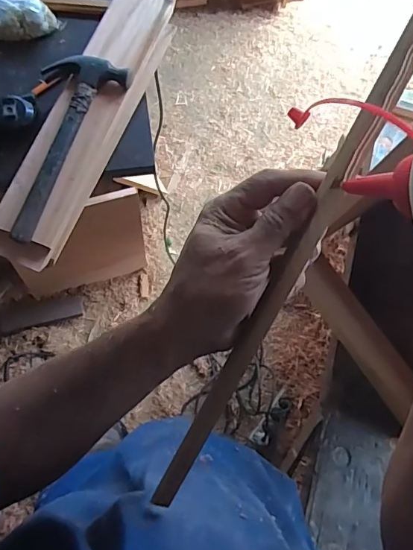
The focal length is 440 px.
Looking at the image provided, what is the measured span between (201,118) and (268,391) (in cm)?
99.4

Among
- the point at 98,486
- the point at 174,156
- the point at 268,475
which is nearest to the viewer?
the point at 98,486

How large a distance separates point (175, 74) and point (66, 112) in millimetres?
1220

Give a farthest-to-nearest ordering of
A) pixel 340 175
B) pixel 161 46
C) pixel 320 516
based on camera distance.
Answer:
pixel 320 516
pixel 161 46
pixel 340 175

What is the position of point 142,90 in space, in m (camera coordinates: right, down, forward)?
(-0.100, -0.285, 0.648)

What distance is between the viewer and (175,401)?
55.91 inches

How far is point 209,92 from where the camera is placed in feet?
5.41

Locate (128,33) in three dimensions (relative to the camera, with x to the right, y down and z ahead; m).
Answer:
(-0.118, -0.366, 0.628)

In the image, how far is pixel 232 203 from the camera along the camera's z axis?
0.27 meters

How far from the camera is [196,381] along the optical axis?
1.44 metres

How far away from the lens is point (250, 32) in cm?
172.3

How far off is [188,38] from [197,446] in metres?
1.74

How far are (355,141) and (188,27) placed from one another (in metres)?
1.74

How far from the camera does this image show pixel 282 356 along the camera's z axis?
146.1cm

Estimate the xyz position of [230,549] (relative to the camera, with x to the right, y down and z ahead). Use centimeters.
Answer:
(1.7, 20.3, 35.4)

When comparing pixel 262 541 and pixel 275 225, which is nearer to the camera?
pixel 275 225

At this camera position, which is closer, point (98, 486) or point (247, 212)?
point (247, 212)

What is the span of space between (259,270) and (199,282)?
0.04 metres

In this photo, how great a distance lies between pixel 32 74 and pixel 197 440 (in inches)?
24.60

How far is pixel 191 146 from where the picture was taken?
1.61m

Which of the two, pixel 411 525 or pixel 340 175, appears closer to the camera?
pixel 340 175

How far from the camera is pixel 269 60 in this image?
170.6cm

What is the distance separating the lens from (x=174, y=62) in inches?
65.50
